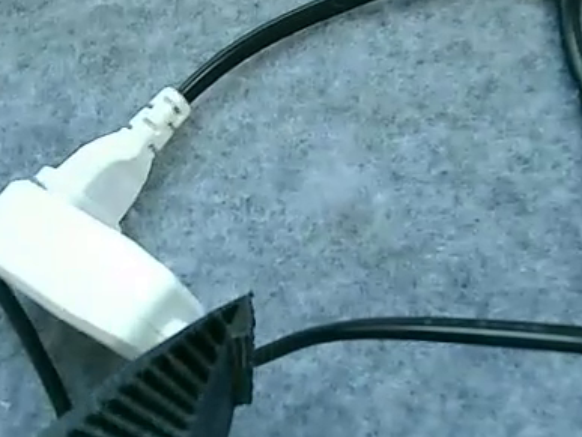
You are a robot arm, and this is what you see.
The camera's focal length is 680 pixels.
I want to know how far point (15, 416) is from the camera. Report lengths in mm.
150

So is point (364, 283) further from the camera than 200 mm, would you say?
no

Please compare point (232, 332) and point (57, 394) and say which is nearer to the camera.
point (232, 332)

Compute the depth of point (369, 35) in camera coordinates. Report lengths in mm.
152

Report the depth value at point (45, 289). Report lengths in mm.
129

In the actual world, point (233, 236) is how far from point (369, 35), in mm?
54

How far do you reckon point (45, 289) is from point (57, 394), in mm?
29

